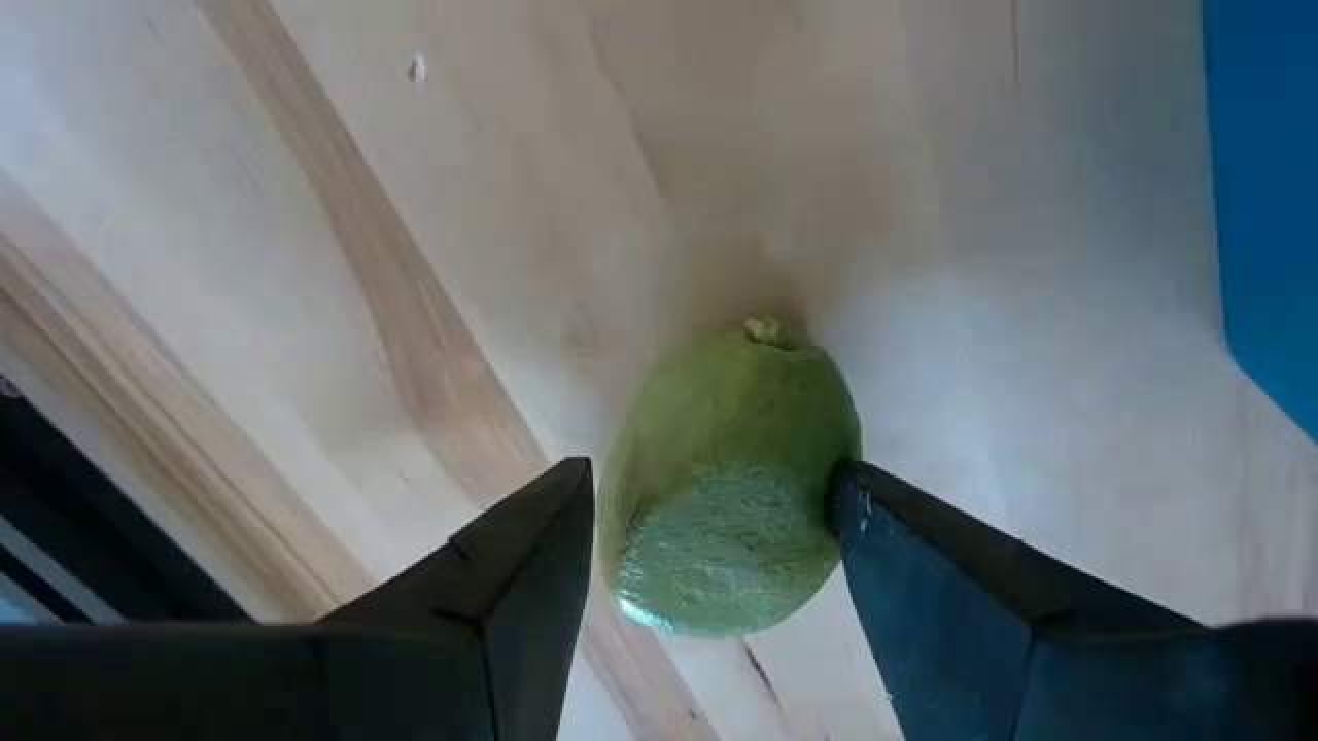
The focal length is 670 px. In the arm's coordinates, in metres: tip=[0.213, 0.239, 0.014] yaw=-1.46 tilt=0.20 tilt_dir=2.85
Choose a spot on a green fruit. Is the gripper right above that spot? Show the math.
Green fruit: at (725, 480)
Spot straight below the gripper: (725, 492)
Error right in the image ≈ 0.000 m
Error up in the image ≈ 0.008 m
Image right, in the arm's axes = (cos(yaw), sin(yaw)) = (cos(-1.46), sin(-1.46)) = (0.111, -0.994)
Image up, in the arm's axes = (-sin(yaw), cos(yaw)) = (0.994, 0.111)
Move = error right × image right + error up × image up = 0.000 × (0.111, -0.994) + 0.008 × (0.994, 0.111) = (0.008, 0.001) m
New position = tip + move = (0.213, 0.239) + (0.008, 0.001) = (0.221, 0.240) m
Length of the move = √(0.008² + 0.001²) = 0.008 m
Lined up (within 0.02 m)? 0.008 < 0.02, so yes
